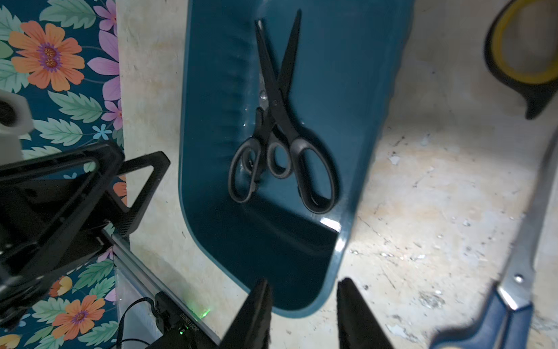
greater camera distance (the spot at pixel (483, 154), the spot at pixel (514, 79)):
The spot at pixel (483, 154)
depth at the spot at pixel (553, 219):
11.7 cm
measured depth of the spot at pixel (324, 340):
23.1 cm
the spot at pixel (129, 214) distance to camera:
21.2 cm
the spot at pixel (396, 174) depth from viewpoint:
16.3 cm
